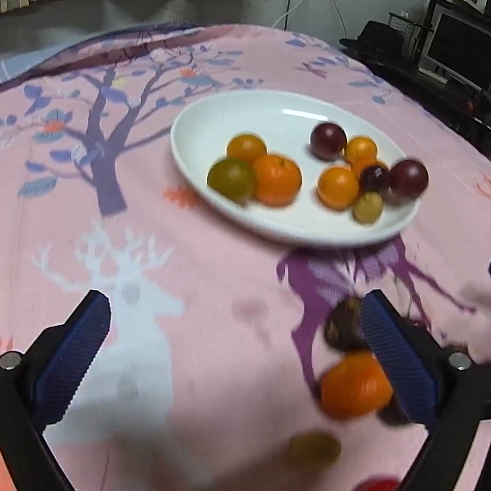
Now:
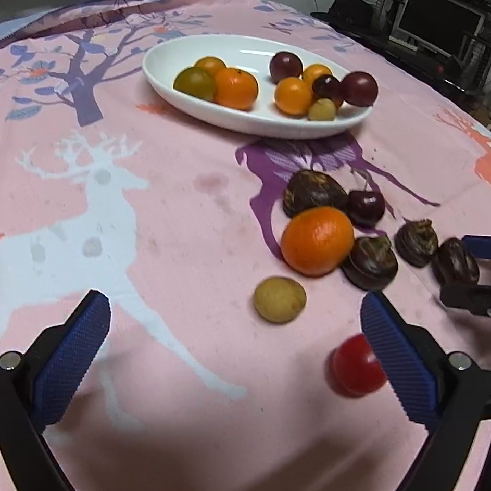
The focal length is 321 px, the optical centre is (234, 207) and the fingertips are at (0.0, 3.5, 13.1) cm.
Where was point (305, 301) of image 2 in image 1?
[340, 453]
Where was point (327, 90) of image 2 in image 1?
[375, 183]
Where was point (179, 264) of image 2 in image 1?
[217, 410]
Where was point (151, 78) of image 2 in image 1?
[181, 165]
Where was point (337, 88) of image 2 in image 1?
[386, 180]
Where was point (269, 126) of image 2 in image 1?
[316, 240]
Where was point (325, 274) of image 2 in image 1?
[361, 416]
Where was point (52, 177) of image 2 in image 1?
[75, 289]
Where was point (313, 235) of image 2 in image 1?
[355, 391]
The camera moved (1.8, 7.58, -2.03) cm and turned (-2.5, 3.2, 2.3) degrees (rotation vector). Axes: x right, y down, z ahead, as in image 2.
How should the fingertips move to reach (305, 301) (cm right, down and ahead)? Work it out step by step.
In image 1: (340, 453)
Lens distortion: too large to triangulate
Depth by eye ≈ 15.8 cm
Right of the camera ≈ 3.6 cm
Down from the camera ≈ 4.9 cm
Offset = (right, down, depth) − fingertips = (3.6, 4.9, 15.8) − (0.0, 3.5, 13.1) = (3.6, 1.4, 2.7) cm
Would closing now pinch that exact spot? no
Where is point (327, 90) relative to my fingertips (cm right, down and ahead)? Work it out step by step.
In image 1: (375, 183)
Lens distortion: too large to triangulate
Depth by eye ≈ 28.4 cm
Right of the camera ≈ 8.8 cm
Down from the camera ≈ -11.2 cm
Offset = (right, down, depth) − fingertips = (8.8, -11.2, 28.4) − (0.0, 3.5, 13.1) = (8.8, -14.7, 15.3) cm
Would closing now pinch that exact spot? no
